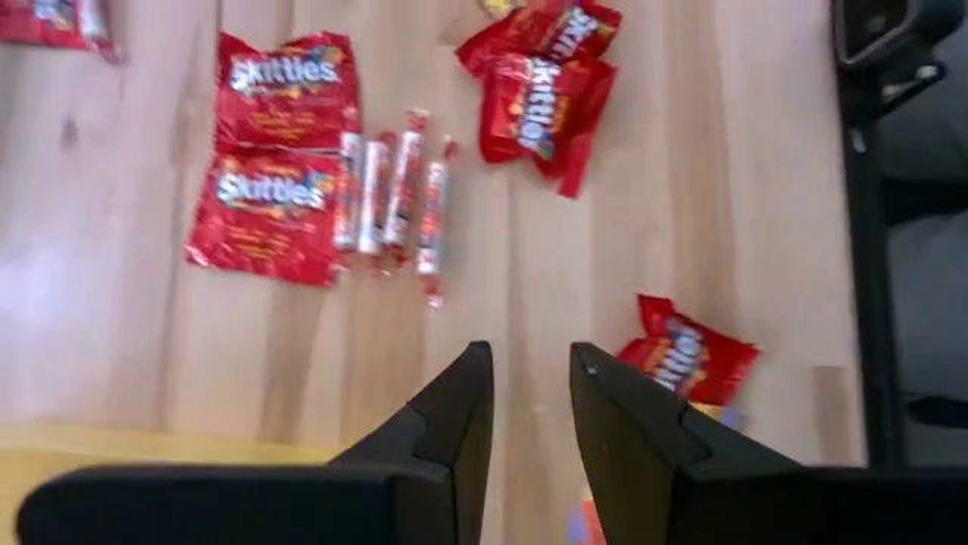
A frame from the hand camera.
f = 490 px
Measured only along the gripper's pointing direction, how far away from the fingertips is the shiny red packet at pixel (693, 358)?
121 mm in the pointing direction.
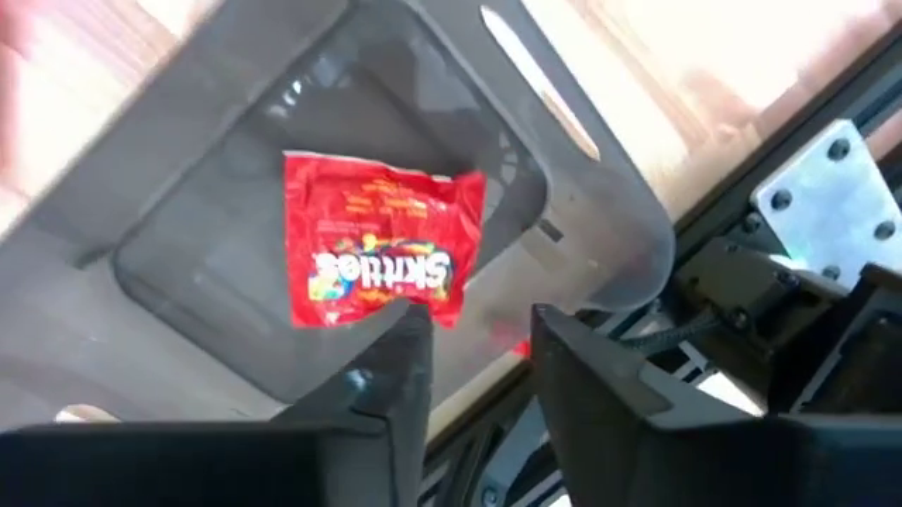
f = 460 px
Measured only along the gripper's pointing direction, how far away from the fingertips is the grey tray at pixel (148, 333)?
91 mm in the pointing direction.
